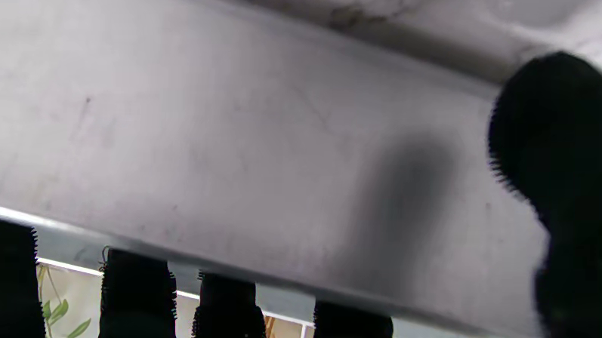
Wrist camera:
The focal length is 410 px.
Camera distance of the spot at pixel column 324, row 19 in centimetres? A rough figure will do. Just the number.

11

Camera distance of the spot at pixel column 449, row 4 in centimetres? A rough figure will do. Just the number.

10

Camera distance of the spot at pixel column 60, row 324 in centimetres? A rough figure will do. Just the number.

57

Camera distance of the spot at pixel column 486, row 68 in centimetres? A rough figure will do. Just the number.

12

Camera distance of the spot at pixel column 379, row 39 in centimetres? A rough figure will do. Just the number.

12

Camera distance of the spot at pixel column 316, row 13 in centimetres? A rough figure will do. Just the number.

11

